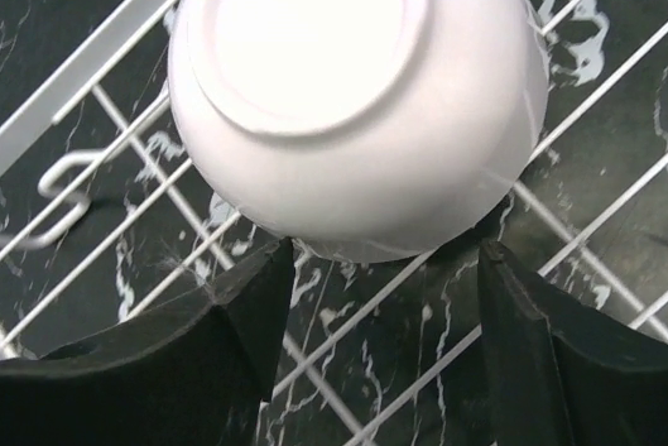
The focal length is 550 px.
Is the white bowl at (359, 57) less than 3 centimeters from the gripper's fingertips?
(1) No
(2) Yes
1
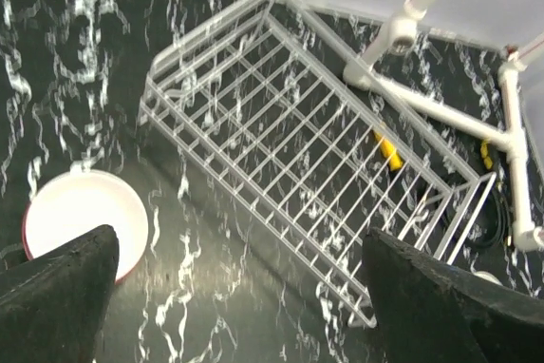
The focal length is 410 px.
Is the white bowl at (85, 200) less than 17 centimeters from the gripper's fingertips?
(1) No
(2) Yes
1
